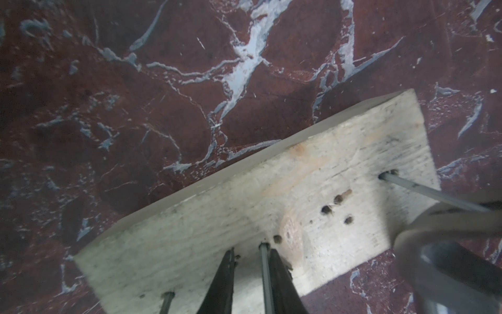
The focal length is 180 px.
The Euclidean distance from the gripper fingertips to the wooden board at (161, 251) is 0.048 meters.
